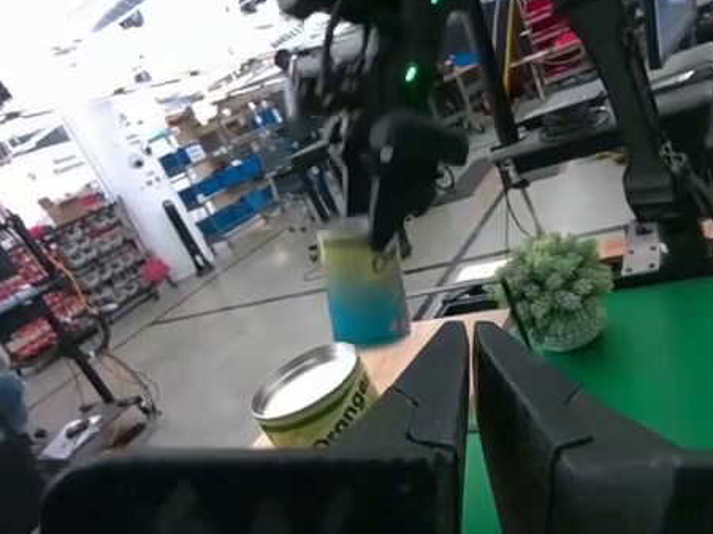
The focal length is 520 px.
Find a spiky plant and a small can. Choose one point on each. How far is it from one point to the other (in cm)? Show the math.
Spiky plant: pixel (556, 274), depth ≈ 58.7 cm
Small can: pixel (366, 301), depth ≈ 42.3 cm
Gap in the image plane ≈ 20.0 cm
Depth gap = 58.7 − 42.3 = 16.4 cm
Distance = √(gap in the image plane² + depth gap²) = √(20.0² + 16.4²) = 25.9 cm
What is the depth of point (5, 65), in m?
4.42
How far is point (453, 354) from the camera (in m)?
0.09
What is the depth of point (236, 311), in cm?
437.7
